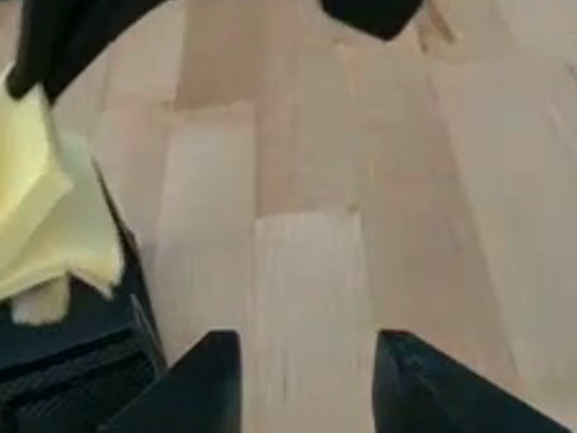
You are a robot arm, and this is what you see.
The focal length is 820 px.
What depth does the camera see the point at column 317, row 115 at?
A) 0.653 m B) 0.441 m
B)
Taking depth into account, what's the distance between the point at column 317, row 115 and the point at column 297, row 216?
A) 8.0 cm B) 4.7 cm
A)
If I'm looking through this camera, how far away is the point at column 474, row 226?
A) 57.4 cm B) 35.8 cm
B)
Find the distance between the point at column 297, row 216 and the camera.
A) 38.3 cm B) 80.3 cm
A)
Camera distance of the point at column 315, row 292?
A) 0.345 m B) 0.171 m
A)
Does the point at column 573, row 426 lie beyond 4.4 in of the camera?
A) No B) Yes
B)
